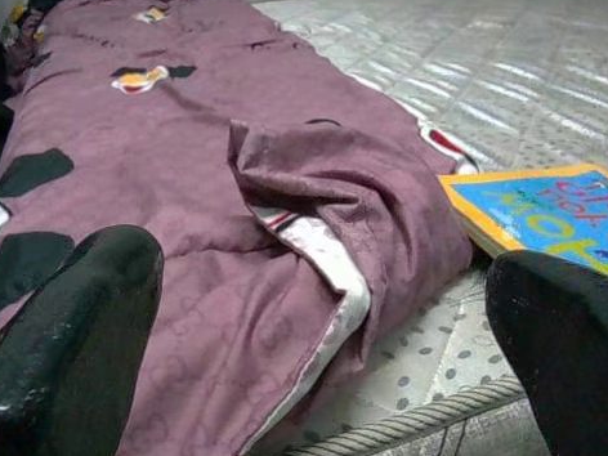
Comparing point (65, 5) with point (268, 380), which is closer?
point (268, 380)

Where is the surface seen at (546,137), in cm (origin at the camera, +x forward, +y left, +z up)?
(56.1, -25.9, 9.7)

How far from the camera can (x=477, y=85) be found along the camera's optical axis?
0.721 metres

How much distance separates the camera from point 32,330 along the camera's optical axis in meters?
0.063

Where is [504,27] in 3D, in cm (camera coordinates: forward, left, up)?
(104.5, -39.8, 39.9)

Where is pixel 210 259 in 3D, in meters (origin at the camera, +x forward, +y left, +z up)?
(0.330, 0.060, -0.020)

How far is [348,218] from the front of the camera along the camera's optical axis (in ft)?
0.914

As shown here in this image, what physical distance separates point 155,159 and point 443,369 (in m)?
0.332

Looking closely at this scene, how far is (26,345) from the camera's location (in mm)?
61

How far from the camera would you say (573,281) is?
8.1 centimetres

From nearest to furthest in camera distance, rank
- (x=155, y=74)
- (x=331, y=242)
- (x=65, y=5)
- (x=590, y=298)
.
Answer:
1. (x=590, y=298)
2. (x=331, y=242)
3. (x=155, y=74)
4. (x=65, y=5)

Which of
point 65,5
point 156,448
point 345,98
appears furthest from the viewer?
point 65,5

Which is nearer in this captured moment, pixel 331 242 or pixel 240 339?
pixel 240 339

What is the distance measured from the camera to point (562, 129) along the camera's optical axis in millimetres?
580

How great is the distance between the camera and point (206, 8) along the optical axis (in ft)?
3.799

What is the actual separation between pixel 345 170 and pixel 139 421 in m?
0.179

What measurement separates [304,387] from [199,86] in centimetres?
55.3

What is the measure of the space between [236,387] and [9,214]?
0.309 meters

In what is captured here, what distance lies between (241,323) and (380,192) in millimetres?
122

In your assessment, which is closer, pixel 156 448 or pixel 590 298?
pixel 590 298

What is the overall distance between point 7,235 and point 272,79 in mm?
401

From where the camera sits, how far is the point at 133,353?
0.088m

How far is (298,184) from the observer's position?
0.978ft
